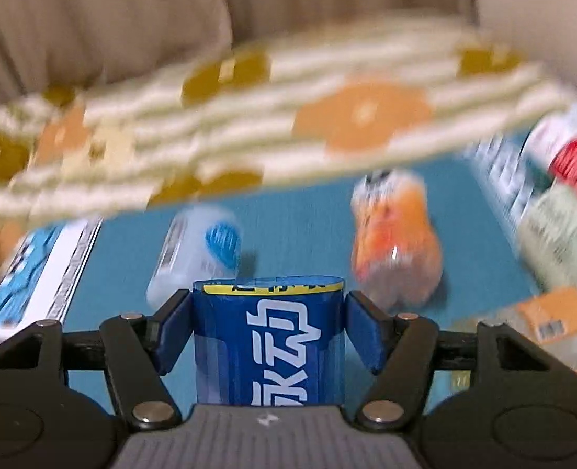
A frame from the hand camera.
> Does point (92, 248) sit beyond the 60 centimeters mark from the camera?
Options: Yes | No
No
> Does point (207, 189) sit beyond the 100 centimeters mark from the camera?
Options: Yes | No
No
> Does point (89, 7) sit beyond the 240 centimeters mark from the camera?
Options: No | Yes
No
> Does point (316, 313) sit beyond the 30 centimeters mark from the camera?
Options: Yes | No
No
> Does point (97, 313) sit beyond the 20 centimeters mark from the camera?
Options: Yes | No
Yes
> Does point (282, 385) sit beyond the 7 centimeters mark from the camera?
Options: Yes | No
Yes
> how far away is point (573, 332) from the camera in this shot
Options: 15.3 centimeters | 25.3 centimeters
15.3 centimeters
